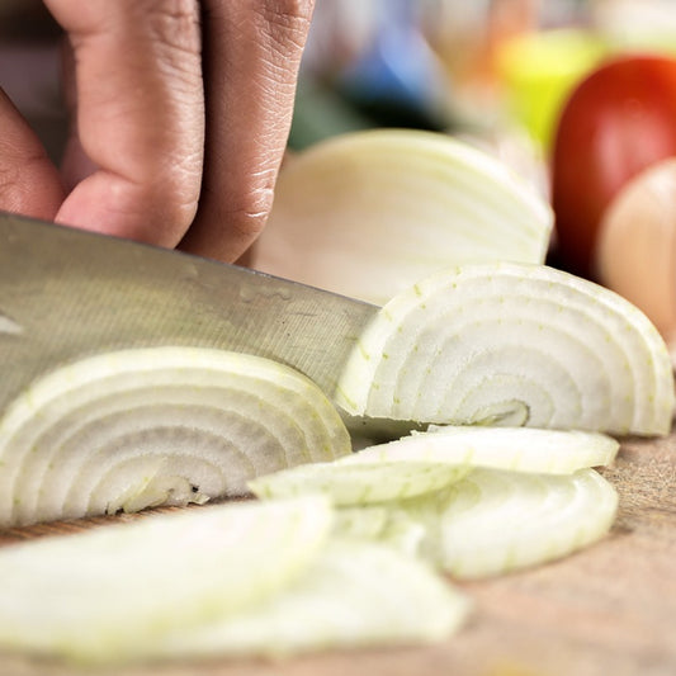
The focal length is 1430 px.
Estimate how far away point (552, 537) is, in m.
0.27
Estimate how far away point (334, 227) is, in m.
0.42
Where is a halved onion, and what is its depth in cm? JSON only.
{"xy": [511, 354], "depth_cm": 32.0}
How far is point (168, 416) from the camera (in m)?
0.29
